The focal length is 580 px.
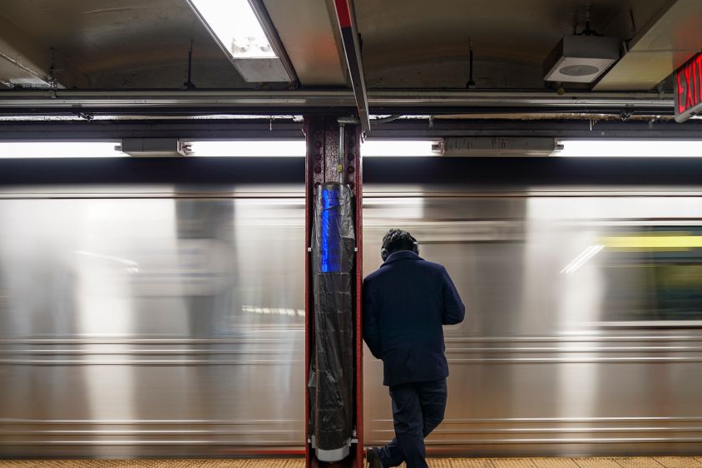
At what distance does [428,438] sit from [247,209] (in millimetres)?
2406

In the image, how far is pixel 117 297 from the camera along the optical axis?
489cm

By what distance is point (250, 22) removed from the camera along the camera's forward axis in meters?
2.80

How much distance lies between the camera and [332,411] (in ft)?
11.8

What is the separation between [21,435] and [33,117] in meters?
2.61

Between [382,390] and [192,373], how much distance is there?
1558 mm

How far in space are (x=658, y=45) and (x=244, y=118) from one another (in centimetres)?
282

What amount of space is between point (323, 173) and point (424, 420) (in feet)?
5.63

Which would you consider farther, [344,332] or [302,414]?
[302,414]

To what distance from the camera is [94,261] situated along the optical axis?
4926 millimetres

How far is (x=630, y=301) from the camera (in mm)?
4840

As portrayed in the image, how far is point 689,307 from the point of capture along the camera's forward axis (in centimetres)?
485

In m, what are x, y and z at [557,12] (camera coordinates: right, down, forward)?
(1.27, -1.37, 3.52)

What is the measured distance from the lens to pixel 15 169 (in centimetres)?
498

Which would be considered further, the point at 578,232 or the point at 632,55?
the point at 578,232

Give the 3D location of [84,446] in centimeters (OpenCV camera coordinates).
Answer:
(-219, 175, 488)

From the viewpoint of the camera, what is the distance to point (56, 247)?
16.2ft

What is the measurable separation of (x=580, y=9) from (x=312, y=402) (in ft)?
9.51

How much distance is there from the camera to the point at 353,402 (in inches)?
147

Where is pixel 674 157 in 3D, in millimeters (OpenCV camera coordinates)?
(2768, -656, 4933)

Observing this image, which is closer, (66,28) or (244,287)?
(66,28)
